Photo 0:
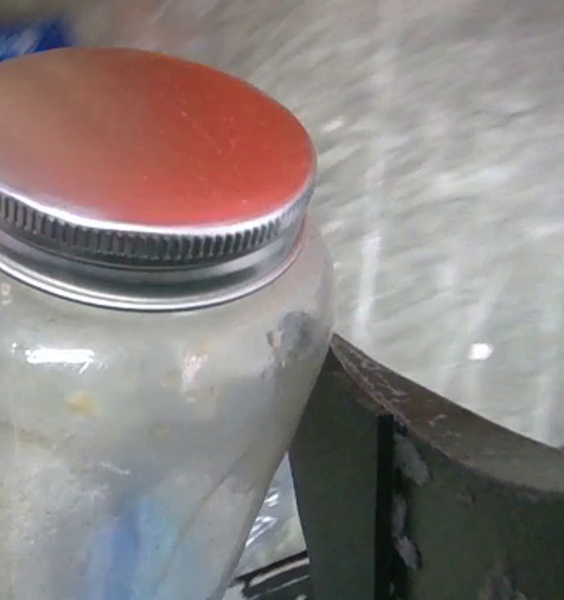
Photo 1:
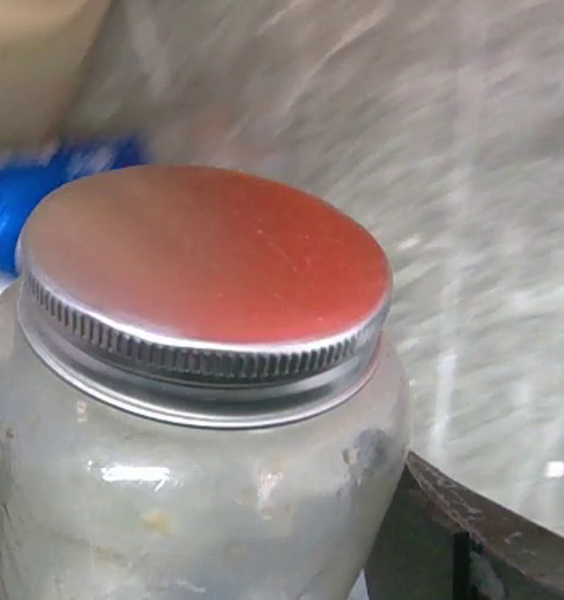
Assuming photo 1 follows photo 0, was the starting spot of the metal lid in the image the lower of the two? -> no
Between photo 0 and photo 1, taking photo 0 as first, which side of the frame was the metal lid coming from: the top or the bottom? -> the top
